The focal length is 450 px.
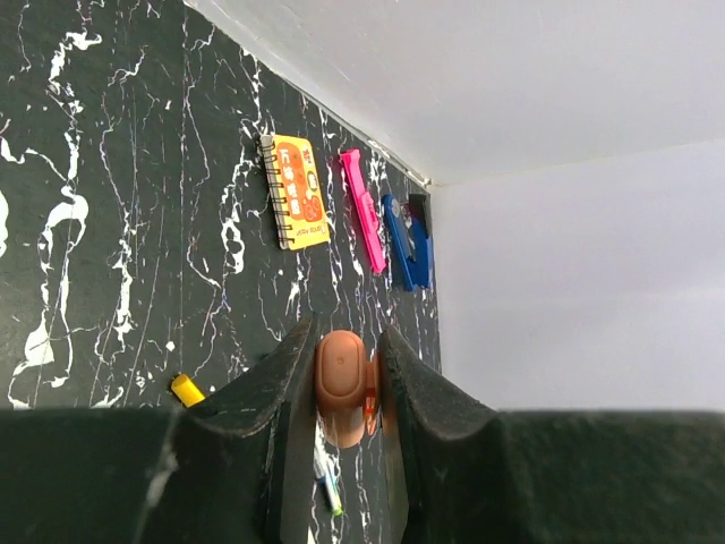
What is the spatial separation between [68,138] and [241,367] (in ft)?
0.635

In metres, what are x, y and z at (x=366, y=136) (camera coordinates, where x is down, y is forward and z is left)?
(-0.191, 0.613, -0.017)

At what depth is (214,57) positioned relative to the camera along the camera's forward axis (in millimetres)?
353

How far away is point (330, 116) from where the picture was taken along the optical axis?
52.0cm

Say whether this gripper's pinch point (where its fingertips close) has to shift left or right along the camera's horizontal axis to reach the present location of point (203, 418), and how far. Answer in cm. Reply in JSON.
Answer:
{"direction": "left", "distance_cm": 2.2}

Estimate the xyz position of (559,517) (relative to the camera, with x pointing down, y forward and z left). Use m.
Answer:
(0.016, 0.029, -0.014)

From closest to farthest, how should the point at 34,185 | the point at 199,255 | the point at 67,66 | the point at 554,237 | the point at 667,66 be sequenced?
the point at 34,185 < the point at 67,66 < the point at 199,255 < the point at 667,66 < the point at 554,237

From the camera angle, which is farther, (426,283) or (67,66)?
(426,283)

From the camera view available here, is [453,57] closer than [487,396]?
Yes

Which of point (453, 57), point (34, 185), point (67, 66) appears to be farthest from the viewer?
point (453, 57)

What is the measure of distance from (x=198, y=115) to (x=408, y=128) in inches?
14.55

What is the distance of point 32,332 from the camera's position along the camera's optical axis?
21.6cm

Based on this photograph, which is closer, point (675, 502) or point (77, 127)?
point (675, 502)

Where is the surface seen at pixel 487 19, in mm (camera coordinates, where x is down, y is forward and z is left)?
(-235, 405, -123)

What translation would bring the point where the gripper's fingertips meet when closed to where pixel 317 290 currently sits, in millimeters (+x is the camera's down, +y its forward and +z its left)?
(-3, 307, 36)

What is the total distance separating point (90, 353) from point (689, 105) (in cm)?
74.5

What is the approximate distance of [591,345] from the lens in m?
0.740

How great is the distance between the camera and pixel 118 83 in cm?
27.3

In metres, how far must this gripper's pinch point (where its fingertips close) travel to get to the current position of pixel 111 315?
0.173

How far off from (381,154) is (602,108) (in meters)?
0.306

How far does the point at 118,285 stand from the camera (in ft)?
0.851

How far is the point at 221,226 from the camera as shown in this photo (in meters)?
0.341

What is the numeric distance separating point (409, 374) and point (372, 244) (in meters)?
0.482

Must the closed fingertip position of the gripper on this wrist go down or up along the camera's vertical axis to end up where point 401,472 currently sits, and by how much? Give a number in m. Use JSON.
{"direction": "down", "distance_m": 0.017}

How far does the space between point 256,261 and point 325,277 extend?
4.40 inches

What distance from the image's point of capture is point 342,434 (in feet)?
0.418

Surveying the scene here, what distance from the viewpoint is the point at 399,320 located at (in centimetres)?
64.8
